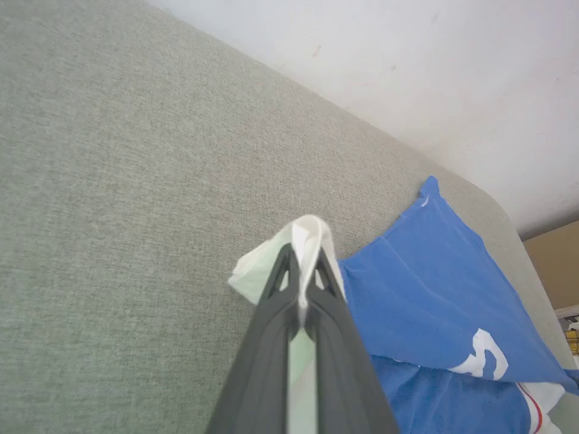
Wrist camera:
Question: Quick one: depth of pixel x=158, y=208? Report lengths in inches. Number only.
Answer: 7

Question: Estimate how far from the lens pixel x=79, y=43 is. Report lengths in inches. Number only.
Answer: 8

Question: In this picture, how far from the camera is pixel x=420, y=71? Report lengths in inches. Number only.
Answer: 19

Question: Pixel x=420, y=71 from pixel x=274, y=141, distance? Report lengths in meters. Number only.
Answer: 0.37

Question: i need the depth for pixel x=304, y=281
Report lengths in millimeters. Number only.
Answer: 85

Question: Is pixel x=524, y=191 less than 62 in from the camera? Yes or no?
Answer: Yes.

